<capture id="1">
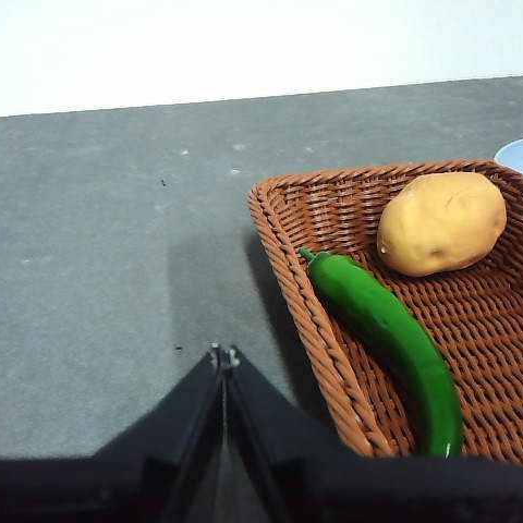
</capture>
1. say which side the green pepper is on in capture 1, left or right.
right
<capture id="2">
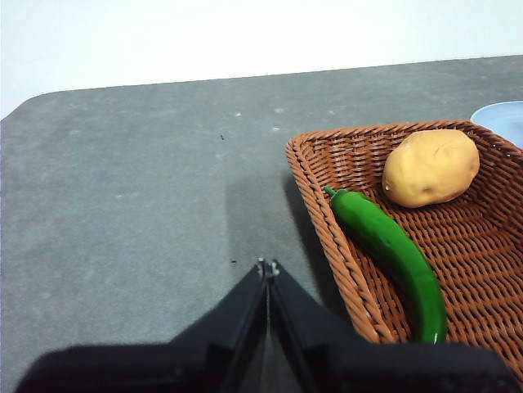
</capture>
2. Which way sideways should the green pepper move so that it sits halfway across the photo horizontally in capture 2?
left
